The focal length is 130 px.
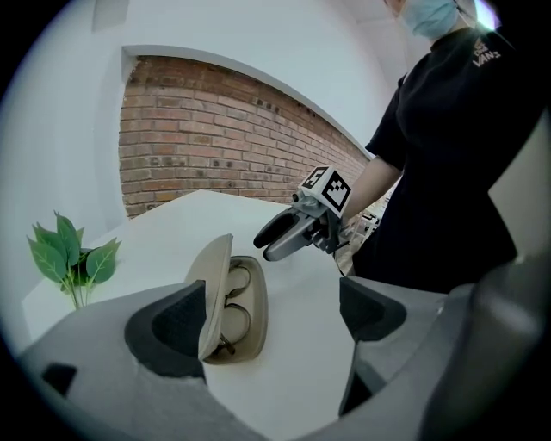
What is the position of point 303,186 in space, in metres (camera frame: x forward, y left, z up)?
(0.251, -0.055, 0.063)

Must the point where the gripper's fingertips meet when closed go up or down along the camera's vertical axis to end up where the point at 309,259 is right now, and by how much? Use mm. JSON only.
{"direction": "down", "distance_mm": 47}

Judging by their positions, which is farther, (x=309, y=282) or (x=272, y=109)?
(x=272, y=109)

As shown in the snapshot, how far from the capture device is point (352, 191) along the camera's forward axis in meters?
0.214

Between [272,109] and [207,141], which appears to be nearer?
[207,141]

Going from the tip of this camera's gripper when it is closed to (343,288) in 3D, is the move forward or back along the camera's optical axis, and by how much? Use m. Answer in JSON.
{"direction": "back", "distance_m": 0.031}

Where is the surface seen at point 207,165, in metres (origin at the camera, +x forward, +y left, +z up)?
(0.634, 0.375, 0.287)

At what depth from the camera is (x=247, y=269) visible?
0.579 feet

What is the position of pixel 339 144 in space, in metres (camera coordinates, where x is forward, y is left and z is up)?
(1.279, -0.730, 0.845)

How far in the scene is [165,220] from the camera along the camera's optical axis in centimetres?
32.2

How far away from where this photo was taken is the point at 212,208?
456 millimetres

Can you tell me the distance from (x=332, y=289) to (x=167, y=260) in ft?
1.077

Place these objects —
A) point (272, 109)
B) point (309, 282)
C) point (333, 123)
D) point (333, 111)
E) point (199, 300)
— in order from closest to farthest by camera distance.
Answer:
point (199, 300)
point (309, 282)
point (272, 109)
point (333, 111)
point (333, 123)

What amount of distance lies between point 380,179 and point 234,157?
72.6 cm

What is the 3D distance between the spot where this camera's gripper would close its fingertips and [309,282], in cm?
15.5

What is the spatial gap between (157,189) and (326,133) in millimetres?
1414

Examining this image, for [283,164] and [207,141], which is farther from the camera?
[283,164]

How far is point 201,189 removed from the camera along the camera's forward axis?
0.657 m

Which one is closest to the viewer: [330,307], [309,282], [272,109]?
[330,307]

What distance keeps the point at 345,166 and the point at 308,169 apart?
795mm

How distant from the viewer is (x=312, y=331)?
147 millimetres

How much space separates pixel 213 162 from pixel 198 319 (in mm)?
755

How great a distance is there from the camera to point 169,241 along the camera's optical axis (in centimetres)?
25.0

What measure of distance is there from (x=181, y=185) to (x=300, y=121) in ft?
3.092

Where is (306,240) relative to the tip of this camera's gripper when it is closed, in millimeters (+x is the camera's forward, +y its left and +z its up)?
(94, -41, 17)

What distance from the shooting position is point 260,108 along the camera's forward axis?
2.167 feet

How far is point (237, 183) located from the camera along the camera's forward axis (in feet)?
2.584
